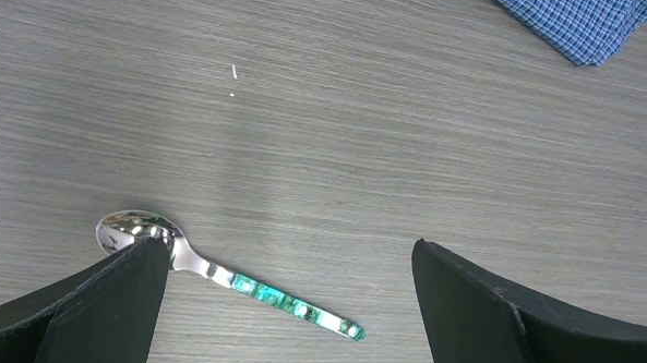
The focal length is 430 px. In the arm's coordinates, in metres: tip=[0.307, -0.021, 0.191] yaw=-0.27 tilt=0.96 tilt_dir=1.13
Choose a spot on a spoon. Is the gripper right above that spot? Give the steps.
Spoon: pixel (121, 228)
Going straight down, the gripper lands at: (235, 232)
Error right in the image ≈ -0.076 m
Error up in the image ≈ 0.005 m
Image right, in the arm's axes = (cos(yaw), sin(yaw)) = (cos(-0.27), sin(-0.27)) = (0.964, -0.267)
Image up, in the arm's axes = (-sin(yaw), cos(yaw)) = (0.267, 0.964)
Move = error right * image right + error up * image up = -0.076 * (0.964, -0.267) + 0.005 * (0.267, 0.964) = (-0.072, 0.025) m
Goal = tip + move = (0.307, -0.021) + (-0.072, 0.025) = (0.235, 0.004) m
Distance to move = sqrt((-0.072)^2 + 0.025^2) = 0.076 m
Lined up (within 0.02 m)? 0.076 >= 0.02, so no
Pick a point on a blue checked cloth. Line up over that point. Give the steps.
Blue checked cloth: pixel (587, 23)
Going straight down, the gripper lands at: (235, 232)
Error right in the image ≈ 0.308 m
Error up in the image ≈ 0.186 m
Image right, in the arm's axes = (cos(yaw), sin(yaw)) = (cos(-0.27), sin(-0.27)) = (0.964, -0.267)
Image up, in the arm's axes = (-sin(yaw), cos(yaw)) = (0.267, 0.964)
Move = error right * image right + error up * image up = 0.308 * (0.964, -0.267) + 0.186 * (0.267, 0.964) = (0.347, 0.097) m
Goal = tip + move = (0.307, -0.021) + (0.347, 0.097) = (0.654, 0.076) m
Distance to move = sqrt(0.347^2 + 0.097^2) = 0.360 m
Lined up already (within 0.02 m)? 0.360 >= 0.02, so no
